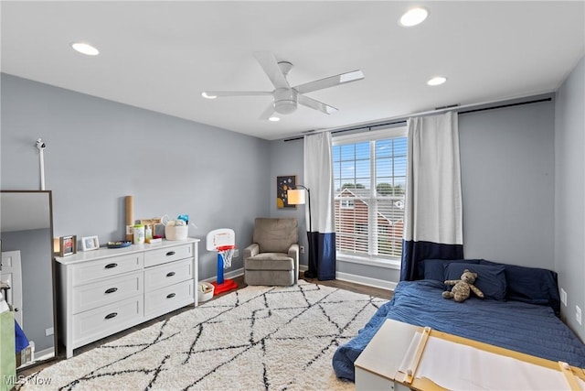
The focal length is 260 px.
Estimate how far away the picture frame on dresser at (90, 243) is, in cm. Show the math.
Edges: (81, 243), (99, 243)
Actual size ~ 19.1 cm
Size in the image = 99 - 81 = 18 px
Depth = focal length * actual size / size in the image = 260 * 19.1 / 18 = 275.9 cm
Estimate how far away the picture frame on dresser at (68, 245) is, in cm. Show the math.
Edges: (67, 235), (67, 255)
Actual size ~ 19.3 cm
Size in the image = 255 - 235 = 20 px
Depth = focal length * actual size / size in the image = 260 * 19.3 / 20 = 250.9 cm
